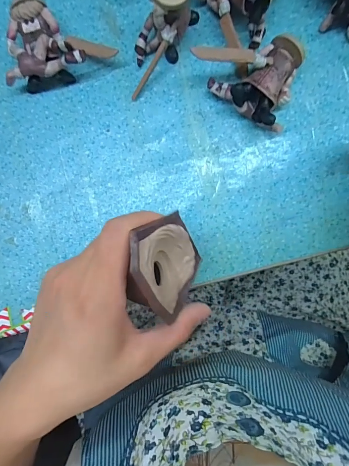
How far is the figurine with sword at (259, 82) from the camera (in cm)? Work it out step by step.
Edge pixels: (193, 54), (304, 54)
True size ≈ 8.4 cm
Size in pixels = 304 - 193 = 111 px
Focal length ≈ 300 px
Distance from the camera = focal length * true size / size in pixels = 300 * 8.4 / 111 = 22.7 cm
